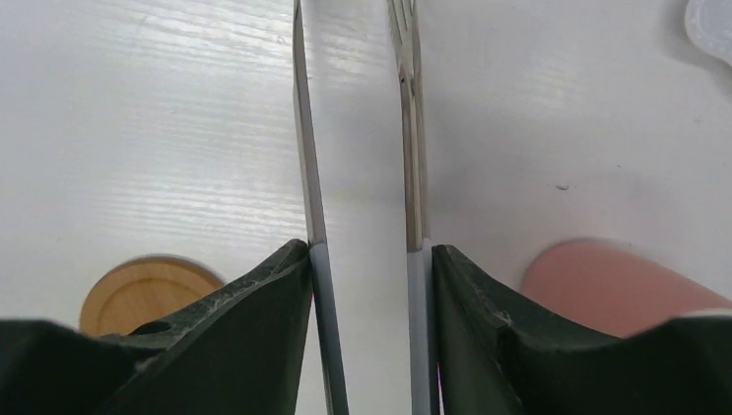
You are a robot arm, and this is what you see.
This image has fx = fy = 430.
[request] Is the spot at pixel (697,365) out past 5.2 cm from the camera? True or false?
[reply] false
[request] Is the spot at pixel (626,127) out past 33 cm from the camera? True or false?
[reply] false
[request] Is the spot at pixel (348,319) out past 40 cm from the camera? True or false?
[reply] false
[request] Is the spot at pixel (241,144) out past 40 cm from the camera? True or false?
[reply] false
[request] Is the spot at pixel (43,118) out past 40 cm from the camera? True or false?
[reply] false
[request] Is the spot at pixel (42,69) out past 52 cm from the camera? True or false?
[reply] false
